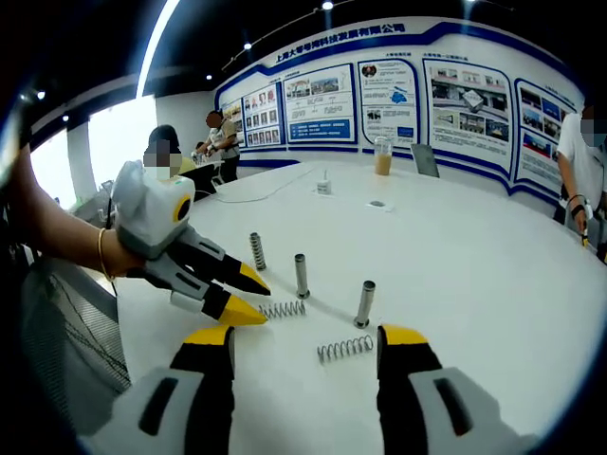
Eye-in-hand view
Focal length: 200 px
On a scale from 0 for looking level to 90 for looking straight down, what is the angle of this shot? 26 deg
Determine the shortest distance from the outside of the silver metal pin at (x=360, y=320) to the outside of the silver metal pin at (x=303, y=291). 0.066 metres
